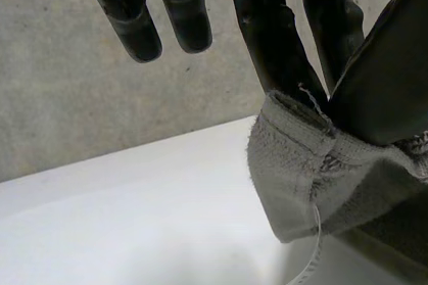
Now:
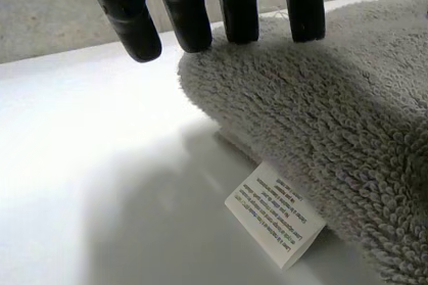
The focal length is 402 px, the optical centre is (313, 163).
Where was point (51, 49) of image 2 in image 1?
[236, 116]
